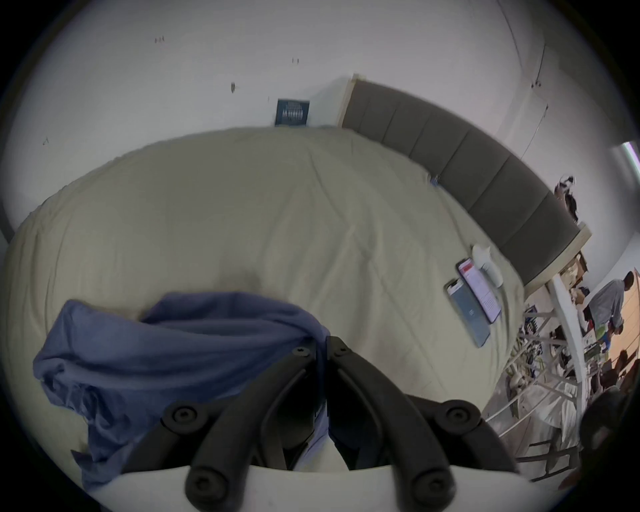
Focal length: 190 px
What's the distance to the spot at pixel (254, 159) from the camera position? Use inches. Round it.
16 inches
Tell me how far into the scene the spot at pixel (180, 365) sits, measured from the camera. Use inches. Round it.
5 inches
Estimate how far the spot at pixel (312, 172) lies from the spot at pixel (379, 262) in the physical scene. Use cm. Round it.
25 centimeters
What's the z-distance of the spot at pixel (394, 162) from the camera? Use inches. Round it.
21 inches
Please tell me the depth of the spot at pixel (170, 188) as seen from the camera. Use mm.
283 millimeters
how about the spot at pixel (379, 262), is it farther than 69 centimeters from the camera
no
